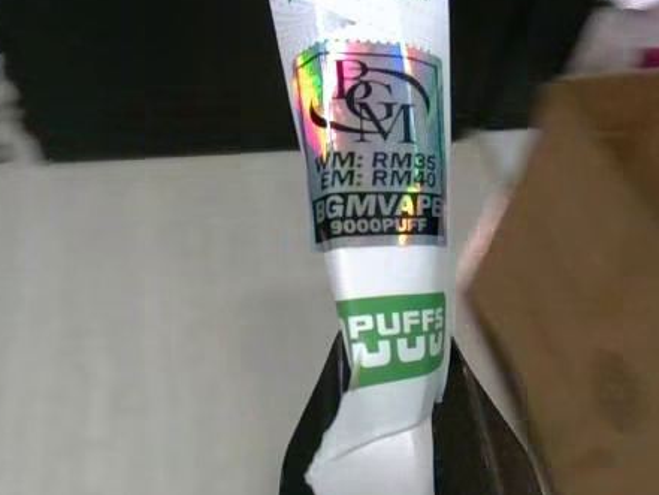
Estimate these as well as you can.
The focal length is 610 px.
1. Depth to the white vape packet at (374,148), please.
7.1 cm
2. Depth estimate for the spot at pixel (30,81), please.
90.4 cm
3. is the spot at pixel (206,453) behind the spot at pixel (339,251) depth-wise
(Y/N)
Y
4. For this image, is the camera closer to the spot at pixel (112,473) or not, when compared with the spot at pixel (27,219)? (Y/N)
Y
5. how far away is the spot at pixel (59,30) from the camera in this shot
85.2 cm
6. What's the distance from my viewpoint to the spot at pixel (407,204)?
7.0 cm
